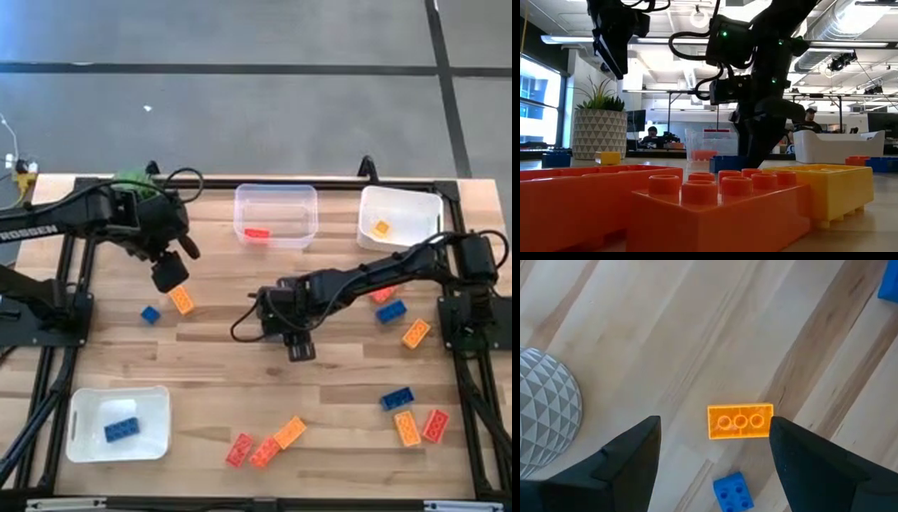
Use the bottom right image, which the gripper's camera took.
so is the small blue block seen at [732, 494] left of the tool tip or what
(yes/no) -> no
does the gripper's pointing line pass within 0.041 meters of the orange three-stud block seen at [740, 421]
(yes/no) -> no
vertical gripper-frame offset to the small blue block seen at [732, 494]? -> down 0.137 meters
What is the distance between the camera and the small blue block seen at [732, 494]? -> approx. 0.263 meters
